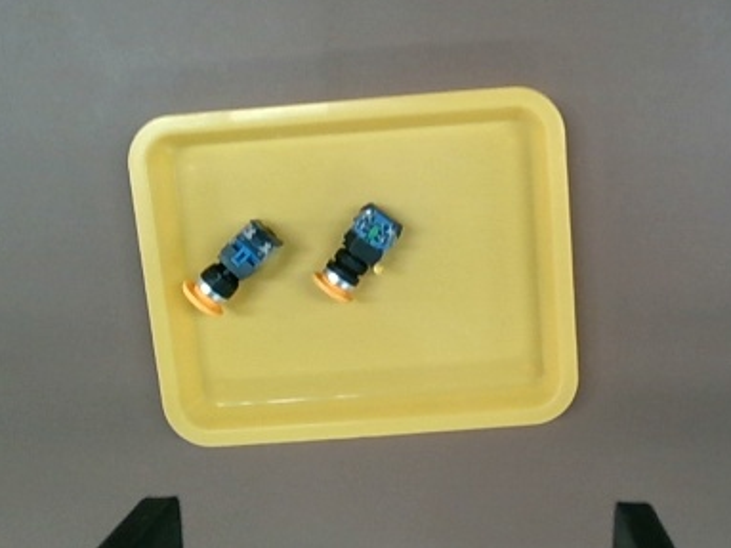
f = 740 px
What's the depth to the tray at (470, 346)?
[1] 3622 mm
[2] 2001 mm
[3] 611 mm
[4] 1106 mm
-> 3
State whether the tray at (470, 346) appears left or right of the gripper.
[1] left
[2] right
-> 2
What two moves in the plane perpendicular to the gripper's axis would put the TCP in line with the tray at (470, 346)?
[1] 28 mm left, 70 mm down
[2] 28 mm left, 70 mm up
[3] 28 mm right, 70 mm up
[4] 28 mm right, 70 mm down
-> 4
